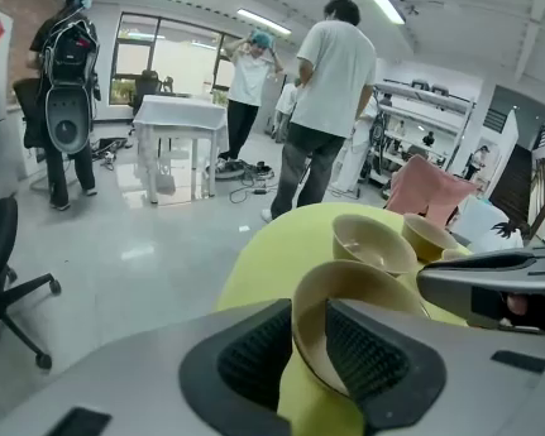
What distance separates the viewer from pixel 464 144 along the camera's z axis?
2.100m

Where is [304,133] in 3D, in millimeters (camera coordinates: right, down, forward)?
(184, -527, 1110)

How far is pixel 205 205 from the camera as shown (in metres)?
1.667

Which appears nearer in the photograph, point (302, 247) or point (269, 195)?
point (302, 247)

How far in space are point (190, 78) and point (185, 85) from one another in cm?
20.4

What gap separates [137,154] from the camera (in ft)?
7.626

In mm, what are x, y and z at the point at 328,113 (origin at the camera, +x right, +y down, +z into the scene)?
(317, -635, 1022)

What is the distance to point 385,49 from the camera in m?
2.817

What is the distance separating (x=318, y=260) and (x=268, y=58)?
2.455 metres

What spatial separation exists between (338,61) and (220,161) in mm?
1637

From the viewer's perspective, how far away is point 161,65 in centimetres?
354.2

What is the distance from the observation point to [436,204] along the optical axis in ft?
3.952

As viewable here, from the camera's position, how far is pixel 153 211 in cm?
146.5

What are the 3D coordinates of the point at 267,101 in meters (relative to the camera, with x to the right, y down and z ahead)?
(-0.245, -3.386, 5.101)

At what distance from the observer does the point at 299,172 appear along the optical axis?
4.155 ft

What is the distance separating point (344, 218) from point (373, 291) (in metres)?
0.129

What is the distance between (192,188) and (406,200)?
198.6cm

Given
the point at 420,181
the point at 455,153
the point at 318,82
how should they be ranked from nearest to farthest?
the point at 318,82
the point at 420,181
the point at 455,153

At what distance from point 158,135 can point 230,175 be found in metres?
0.929

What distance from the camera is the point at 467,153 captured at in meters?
2.108

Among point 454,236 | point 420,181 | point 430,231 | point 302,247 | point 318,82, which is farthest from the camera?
point 454,236

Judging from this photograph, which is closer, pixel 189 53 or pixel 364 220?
pixel 364 220

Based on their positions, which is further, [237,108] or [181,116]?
[237,108]
